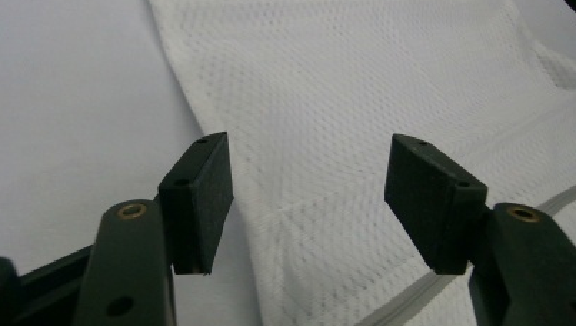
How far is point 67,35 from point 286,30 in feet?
0.451

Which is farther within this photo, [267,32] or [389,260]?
[267,32]

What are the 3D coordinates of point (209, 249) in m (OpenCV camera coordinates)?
(-0.021, 0.023, 0.083)

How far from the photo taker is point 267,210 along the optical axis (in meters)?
0.163

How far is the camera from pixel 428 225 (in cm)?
8.8

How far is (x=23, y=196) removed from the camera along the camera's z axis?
0.132 meters

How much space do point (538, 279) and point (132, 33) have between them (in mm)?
215

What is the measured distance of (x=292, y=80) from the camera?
0.688ft

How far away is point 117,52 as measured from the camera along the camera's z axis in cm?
17.8

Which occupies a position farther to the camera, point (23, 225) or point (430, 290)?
point (430, 290)

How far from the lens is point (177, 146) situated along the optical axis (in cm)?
16.3

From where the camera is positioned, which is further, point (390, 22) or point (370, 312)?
point (390, 22)

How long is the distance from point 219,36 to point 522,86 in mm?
288

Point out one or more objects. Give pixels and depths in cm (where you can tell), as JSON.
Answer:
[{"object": "zipper", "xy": [416, 296], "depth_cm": 16.6}, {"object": "mesh bag", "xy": [343, 86]}]

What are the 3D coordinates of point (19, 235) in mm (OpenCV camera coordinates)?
(-110, 29, 126)

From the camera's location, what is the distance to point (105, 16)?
186 millimetres

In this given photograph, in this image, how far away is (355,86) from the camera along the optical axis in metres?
0.226

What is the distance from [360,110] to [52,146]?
0.179m
